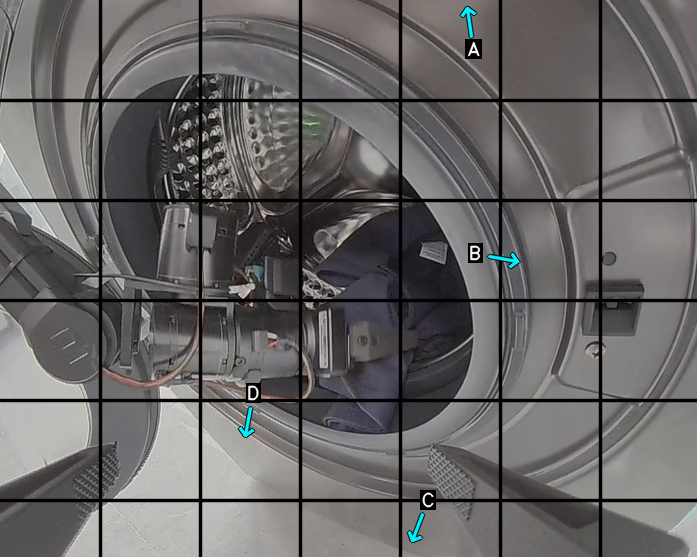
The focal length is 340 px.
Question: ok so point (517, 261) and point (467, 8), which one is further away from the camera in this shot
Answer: Probably point (517, 261).

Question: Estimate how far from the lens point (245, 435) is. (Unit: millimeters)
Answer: About 402 mm.

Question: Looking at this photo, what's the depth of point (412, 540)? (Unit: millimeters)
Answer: 367 mm from the camera.

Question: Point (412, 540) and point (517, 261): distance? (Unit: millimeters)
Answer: I get 418 mm.

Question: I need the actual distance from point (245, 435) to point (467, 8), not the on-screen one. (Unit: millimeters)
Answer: About 460 mm apart.

